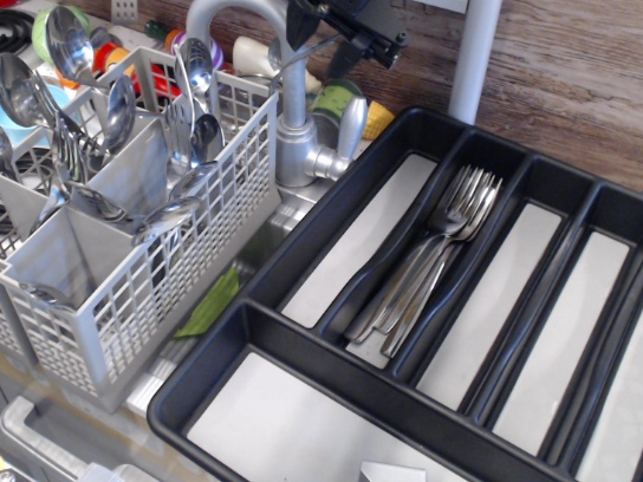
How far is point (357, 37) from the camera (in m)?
0.475
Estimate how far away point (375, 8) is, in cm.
46.9
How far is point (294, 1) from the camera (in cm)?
48.1
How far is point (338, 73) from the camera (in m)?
0.508
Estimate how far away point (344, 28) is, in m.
0.484
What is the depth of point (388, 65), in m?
0.483
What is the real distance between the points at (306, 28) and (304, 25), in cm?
1.3
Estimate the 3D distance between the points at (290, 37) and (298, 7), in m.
0.033
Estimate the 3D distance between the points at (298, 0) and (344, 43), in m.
0.042
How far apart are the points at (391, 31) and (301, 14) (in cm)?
6.4
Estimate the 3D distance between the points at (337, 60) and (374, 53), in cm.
2.8
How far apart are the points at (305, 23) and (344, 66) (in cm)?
4.2
